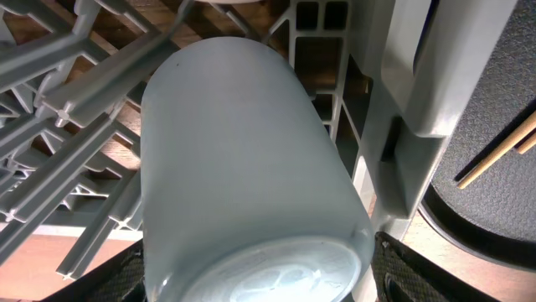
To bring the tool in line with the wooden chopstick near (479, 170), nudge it right.
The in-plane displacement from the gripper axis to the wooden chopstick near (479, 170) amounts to 150 millimetres right and 24 millimetres down.
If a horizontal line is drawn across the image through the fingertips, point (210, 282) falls below it.
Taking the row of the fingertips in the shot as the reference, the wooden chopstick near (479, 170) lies above it.
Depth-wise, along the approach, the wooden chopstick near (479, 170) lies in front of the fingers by 94 millimetres.
